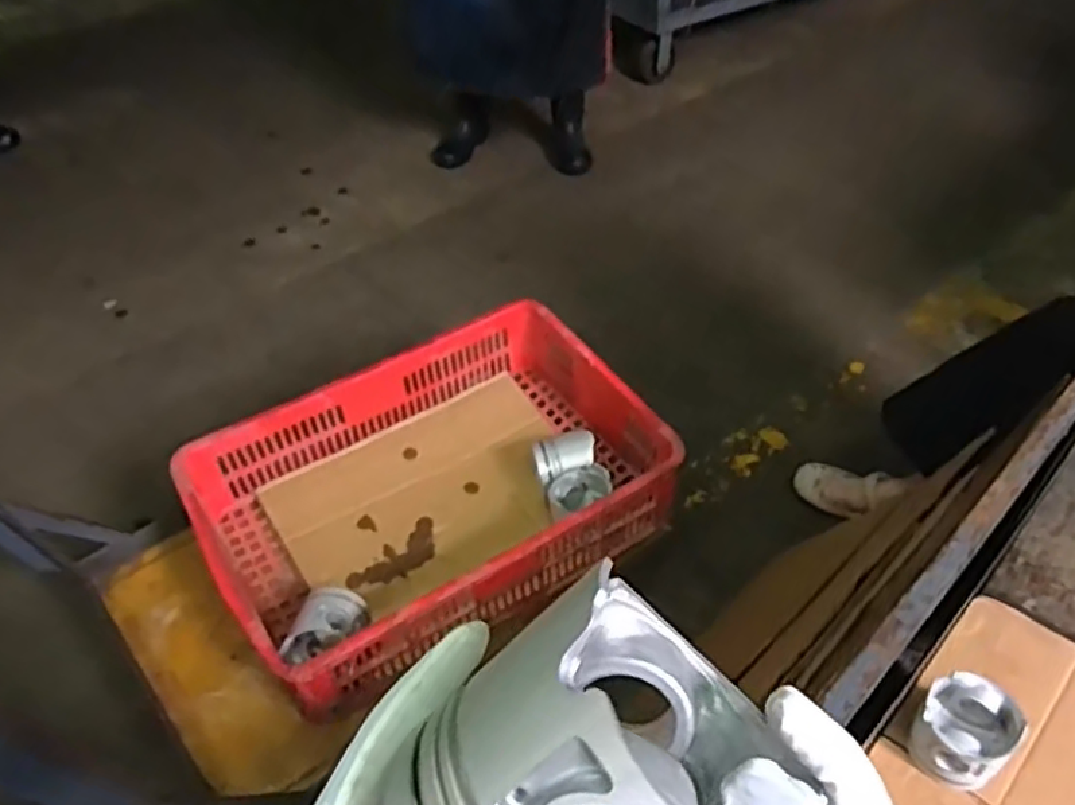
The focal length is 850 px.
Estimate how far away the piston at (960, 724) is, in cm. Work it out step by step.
Edges: (992, 682), (941, 779)
Actual span ~ 11.3 cm
Apparent span = sqrt((992 - 941)**2 + (779 - 682)**2) = 110 px
Depth = focal length * actual span / apparent span = 850 * 11.3 / 110 = 87.3 cm
